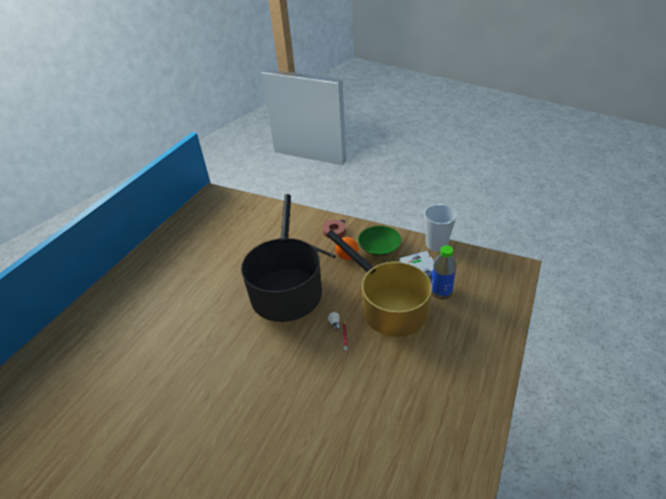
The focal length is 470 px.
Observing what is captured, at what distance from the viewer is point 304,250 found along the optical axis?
128.8 cm

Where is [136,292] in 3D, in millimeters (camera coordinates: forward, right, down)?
(1328, -541, 119)

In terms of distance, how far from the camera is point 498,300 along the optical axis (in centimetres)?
122.0

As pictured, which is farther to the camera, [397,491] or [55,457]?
[55,457]

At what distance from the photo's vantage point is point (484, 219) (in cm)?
281.6

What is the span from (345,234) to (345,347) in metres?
0.430

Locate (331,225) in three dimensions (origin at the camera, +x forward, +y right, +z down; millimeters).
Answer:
(1473, -4, -75)

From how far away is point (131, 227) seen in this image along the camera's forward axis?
1441 mm

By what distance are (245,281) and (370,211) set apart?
1.848 meters

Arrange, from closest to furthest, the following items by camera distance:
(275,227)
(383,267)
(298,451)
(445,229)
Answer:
1. (298,451)
2. (383,267)
3. (445,229)
4. (275,227)

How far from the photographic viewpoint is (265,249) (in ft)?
4.228

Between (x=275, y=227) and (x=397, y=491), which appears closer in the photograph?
(x=397, y=491)

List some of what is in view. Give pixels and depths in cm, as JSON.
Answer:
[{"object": "cup", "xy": [438, 231], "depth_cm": 131.1}, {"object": "bottle", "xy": [443, 274], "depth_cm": 117.5}, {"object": "pot", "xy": [391, 294], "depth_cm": 125.5}]

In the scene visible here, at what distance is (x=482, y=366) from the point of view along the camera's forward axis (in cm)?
107.5

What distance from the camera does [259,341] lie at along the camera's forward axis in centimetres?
117.4

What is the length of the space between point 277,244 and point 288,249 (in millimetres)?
36

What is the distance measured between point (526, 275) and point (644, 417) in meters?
1.074

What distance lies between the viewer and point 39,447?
3.303 ft
